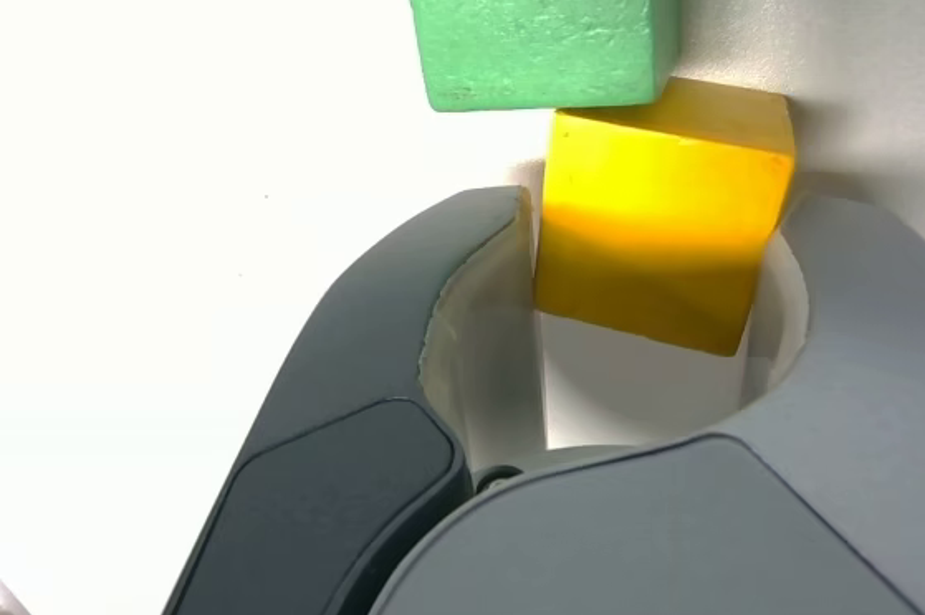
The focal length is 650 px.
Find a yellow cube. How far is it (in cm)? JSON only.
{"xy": [664, 192], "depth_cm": 10.4}
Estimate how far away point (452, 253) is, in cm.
9.9
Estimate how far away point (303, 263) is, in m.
0.195
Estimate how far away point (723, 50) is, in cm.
13.0
